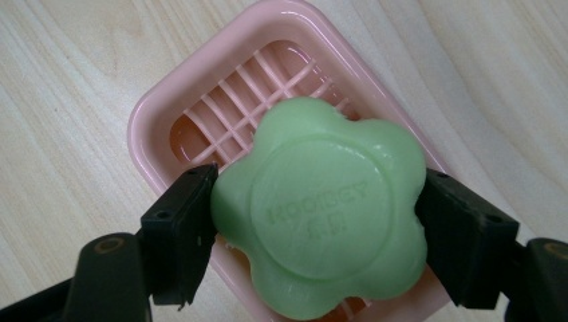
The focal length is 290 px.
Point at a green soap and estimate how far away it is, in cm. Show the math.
Location: (314, 197)
Edge pixels: (212, 208), (413, 208)
Size in pixels = 413 - 212 = 201 px
Physical size ≈ 5.1 cm
Distance from the camera = focal length × physical size / size in pixels = 290 × 5.1 / 201 = 7.4 cm
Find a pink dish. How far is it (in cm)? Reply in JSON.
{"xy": [279, 57], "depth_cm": 10.9}
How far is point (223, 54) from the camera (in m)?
0.101
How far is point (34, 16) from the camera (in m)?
0.138
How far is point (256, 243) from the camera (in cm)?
7.1
